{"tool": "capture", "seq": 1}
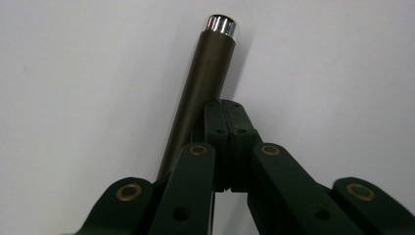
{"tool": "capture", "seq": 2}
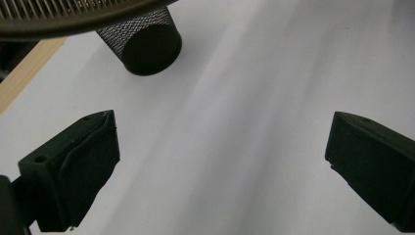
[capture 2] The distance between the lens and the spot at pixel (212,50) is 25.7 centimeters.
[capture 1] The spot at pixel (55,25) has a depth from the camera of 13.3 centimeters.
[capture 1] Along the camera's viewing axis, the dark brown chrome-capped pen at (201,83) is 8.7 centimeters out.
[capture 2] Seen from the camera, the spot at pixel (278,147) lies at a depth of 19.1 centimeters.
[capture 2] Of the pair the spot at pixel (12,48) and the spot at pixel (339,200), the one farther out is the spot at pixel (12,48).
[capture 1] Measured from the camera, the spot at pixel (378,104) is 10.7 centimeters away.
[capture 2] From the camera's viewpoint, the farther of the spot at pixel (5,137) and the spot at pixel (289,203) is the spot at pixel (5,137).
